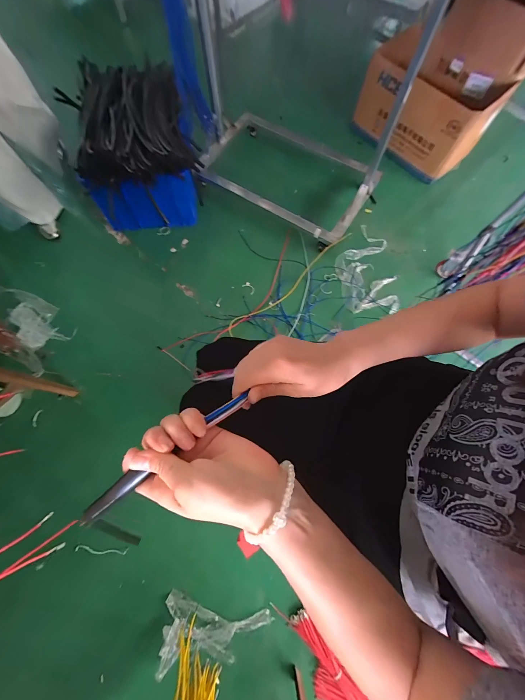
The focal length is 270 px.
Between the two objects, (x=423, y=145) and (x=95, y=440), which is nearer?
(x=95, y=440)

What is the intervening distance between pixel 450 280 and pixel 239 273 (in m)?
0.822

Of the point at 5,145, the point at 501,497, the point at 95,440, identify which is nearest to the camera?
the point at 501,497

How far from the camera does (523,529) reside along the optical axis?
16.7 centimetres

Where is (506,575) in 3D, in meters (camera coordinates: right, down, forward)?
(0.145, 0.135, 0.160)

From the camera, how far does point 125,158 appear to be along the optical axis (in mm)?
1006

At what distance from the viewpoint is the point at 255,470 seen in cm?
21.7

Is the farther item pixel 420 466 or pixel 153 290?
pixel 153 290

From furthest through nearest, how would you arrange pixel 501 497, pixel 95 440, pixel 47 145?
pixel 47 145 > pixel 95 440 > pixel 501 497

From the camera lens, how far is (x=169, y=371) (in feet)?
3.621

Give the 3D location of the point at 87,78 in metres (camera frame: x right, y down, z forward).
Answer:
(-0.795, -1.229, 1.231)

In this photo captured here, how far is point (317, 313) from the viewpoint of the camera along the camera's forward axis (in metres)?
1.168

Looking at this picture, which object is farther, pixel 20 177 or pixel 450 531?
pixel 20 177

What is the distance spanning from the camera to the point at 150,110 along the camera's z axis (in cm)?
111.6

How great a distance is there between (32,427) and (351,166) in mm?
1827

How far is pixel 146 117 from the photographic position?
1093 mm

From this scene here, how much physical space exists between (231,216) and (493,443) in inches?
54.76

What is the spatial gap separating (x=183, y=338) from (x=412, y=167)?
1.518m

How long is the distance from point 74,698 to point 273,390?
4.529 ft

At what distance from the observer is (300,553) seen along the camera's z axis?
20.9 centimetres

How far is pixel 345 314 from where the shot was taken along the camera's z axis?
3.801 ft

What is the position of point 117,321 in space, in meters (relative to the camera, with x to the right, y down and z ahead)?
(-0.599, -0.118, 1.114)

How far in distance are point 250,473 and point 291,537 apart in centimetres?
5.7
